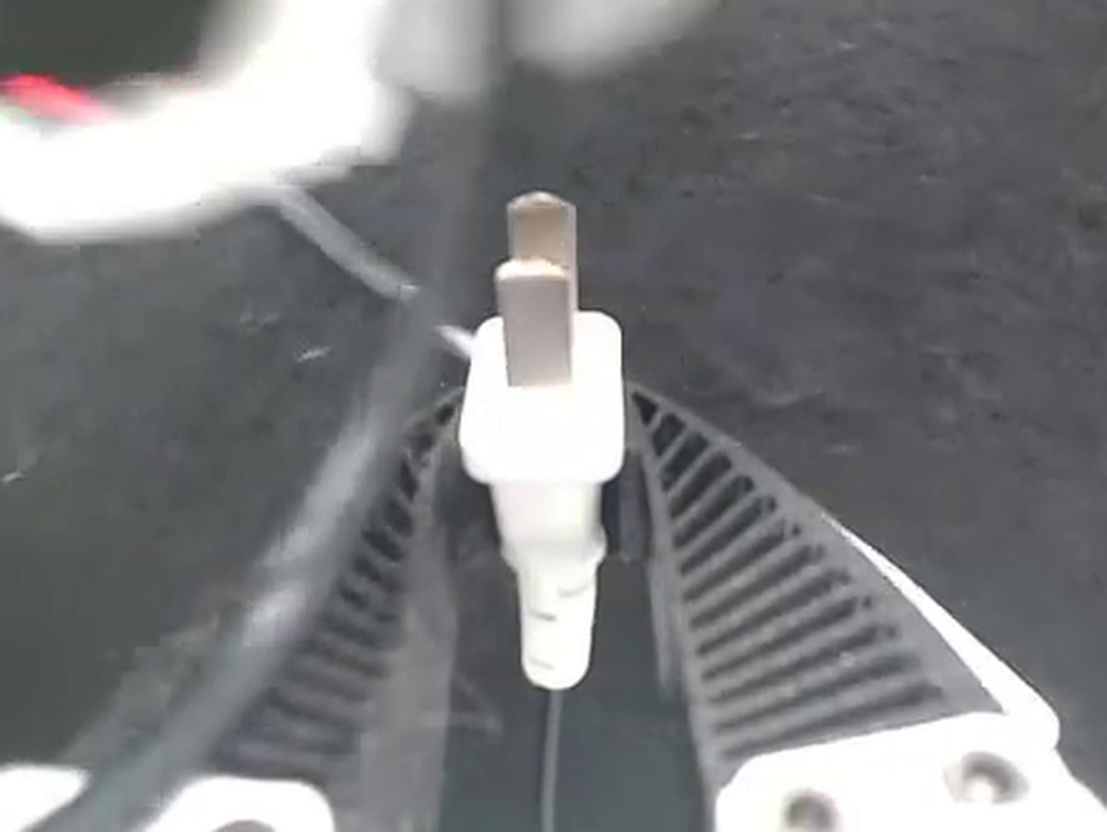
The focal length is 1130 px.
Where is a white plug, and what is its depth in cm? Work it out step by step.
Location: (544, 399)
Endpoints: (458, 435), (621, 447)
Apparent size = √((621 − 458)² + (447 − 435)²) = 163 px
Real size ≈ 1.6 cm
Depth = focal length × real size / apparent size = 1130 × 1.6 / 163 = 11.1 cm
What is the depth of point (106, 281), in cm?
17.9
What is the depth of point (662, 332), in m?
0.184
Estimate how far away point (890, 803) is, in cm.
7.4
